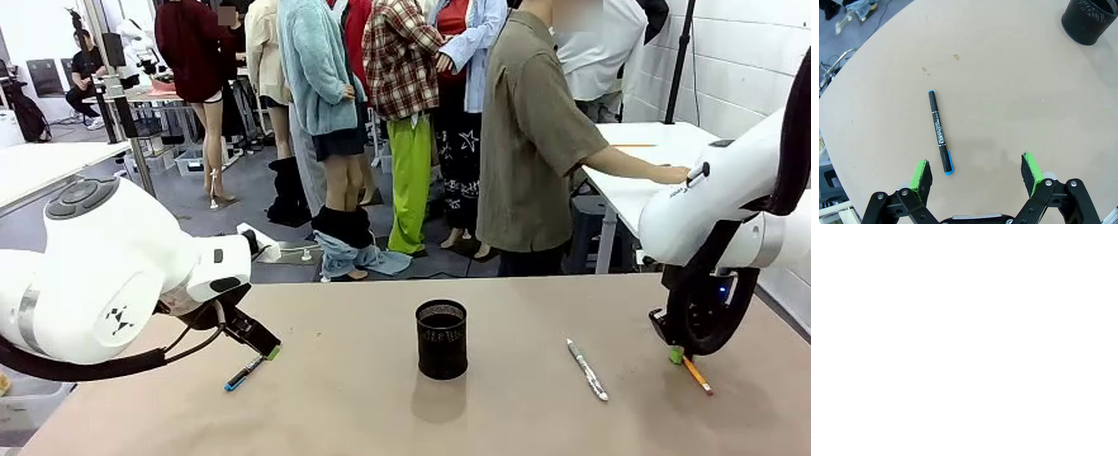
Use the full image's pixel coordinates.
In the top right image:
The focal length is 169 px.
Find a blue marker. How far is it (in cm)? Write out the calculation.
Position in the image: (939, 131)
Opposite edges: (930, 90), (950, 174)
Span in pixels = √((950 - 930)² + (174 - 90)²) = 86 px
Physical span ≈ 13.2 cm
Distance from the camera = focal length · physical span / span in pixels = 169 · 13.2 / 86 = 25.9 cm
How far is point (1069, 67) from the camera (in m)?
0.233
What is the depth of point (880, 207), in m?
0.080
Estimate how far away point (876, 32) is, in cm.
30.3
